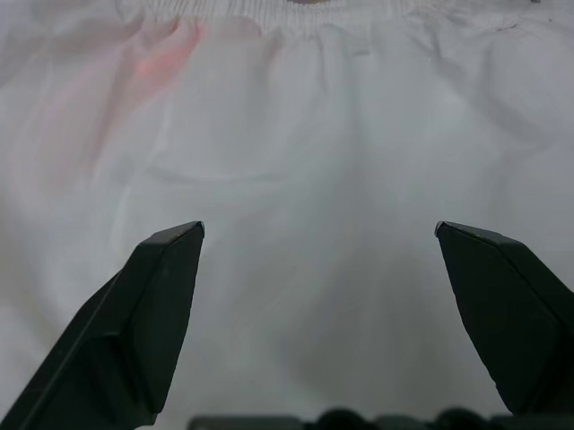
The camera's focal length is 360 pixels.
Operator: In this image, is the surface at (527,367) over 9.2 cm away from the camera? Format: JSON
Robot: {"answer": false}
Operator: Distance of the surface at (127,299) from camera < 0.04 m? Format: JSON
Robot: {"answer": false}
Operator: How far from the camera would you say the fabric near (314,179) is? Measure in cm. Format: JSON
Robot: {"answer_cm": 14.5}
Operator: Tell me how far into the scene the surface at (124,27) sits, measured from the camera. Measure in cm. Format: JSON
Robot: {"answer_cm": 19.8}
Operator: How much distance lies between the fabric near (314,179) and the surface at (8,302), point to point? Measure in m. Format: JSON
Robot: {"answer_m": 0.121}
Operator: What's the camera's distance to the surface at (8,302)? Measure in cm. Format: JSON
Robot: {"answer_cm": 12.2}
